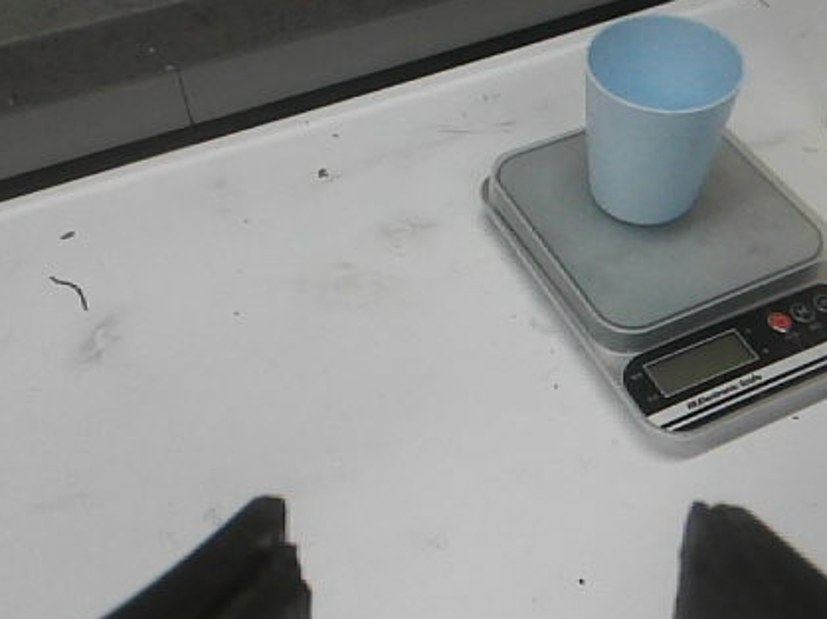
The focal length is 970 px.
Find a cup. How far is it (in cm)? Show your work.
Position in the image: (665, 74)
Edges: (614, 215), (680, 18)
Span in pixels = sqrt((680 - 614)^2 + (215 - 18)^2) = 208 px
True span: about 10.0 cm
Depth = focal length * true span / span in pixels = 970 * 10.0 / 208 = 46.6 cm
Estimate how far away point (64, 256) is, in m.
0.535
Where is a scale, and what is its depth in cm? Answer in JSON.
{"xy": [719, 315], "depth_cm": 48.2}
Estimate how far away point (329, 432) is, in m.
0.465
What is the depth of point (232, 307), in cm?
51.4
